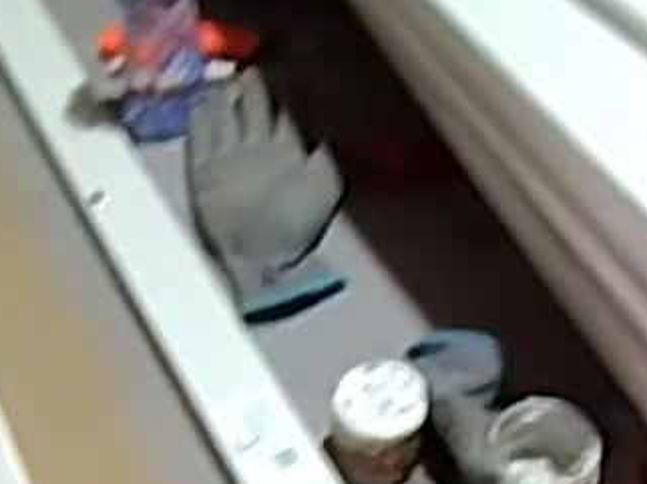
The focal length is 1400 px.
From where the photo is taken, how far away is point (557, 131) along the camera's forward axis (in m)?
0.757

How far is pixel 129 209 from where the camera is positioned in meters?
0.960

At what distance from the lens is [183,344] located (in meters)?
0.868

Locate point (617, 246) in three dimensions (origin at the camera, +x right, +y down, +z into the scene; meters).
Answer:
(0.156, 0.002, 0.747)

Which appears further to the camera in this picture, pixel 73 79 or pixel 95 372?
pixel 73 79

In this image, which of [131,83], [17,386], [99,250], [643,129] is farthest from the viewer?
[131,83]

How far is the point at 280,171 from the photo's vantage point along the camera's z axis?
96.3cm

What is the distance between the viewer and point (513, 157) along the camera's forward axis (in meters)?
0.832

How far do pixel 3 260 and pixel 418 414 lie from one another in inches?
11.61

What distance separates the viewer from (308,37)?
3.680ft

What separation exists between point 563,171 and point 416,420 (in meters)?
0.163

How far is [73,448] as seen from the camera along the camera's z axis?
2.631ft

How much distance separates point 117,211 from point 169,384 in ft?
0.525

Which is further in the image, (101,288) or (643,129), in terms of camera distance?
(101,288)

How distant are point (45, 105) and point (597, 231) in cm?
44.9

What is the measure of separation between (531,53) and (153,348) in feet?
0.959

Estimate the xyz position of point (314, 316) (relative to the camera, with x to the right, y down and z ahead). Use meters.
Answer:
(-0.006, 0.048, 0.899)

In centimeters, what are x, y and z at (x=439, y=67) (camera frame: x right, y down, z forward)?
(7.2, -10.9, 87.4)

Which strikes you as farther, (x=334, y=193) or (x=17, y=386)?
(x=334, y=193)

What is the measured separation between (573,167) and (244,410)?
243 millimetres

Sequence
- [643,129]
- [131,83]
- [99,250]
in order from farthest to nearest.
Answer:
[131,83], [99,250], [643,129]

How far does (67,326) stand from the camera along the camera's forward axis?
870mm

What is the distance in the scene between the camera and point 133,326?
877 millimetres
